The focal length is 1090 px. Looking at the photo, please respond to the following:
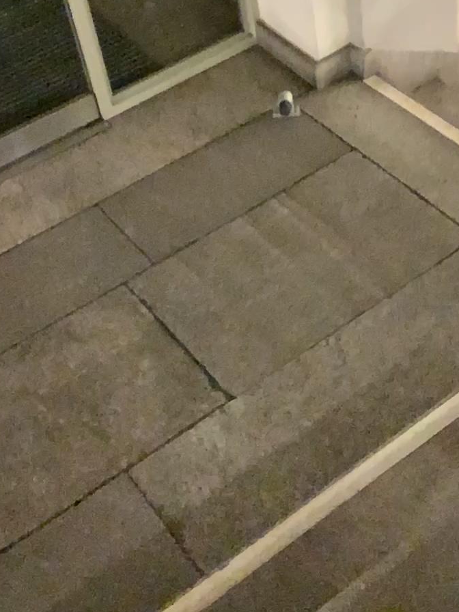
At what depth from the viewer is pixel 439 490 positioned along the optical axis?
235 centimetres

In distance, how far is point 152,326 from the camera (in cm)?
306

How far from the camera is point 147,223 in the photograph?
11.0 feet

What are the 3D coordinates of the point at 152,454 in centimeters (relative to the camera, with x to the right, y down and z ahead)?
(-19, 36, 279)

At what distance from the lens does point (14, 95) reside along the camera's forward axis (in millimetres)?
3939

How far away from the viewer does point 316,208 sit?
3288 millimetres

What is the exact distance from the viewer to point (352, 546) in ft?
7.66

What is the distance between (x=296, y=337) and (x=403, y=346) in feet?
0.95

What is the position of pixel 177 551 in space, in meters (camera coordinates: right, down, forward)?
(-0.11, 0.55, 2.58)

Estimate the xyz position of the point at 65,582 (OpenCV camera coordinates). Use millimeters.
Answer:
(-363, 610, 2581)

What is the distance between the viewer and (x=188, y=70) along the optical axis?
12.5ft

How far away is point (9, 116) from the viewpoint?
3.85m

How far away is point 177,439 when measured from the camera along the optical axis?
280cm
